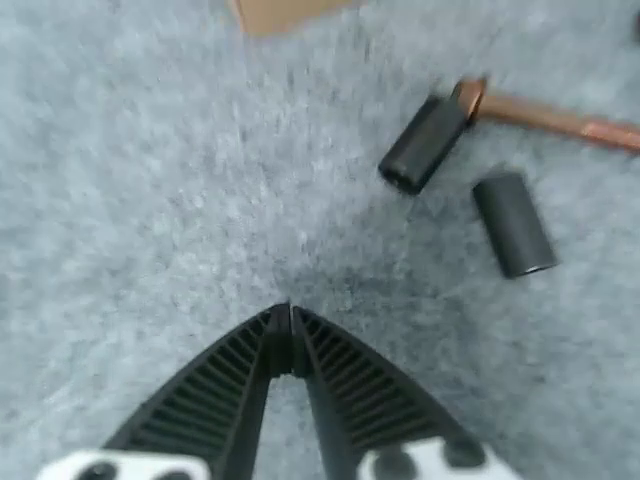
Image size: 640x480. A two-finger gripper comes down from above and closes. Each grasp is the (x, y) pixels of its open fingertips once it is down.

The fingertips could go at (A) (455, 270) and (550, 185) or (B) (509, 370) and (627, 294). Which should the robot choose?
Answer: A

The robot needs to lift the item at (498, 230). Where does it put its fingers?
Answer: [[453, 244], [558, 214]]

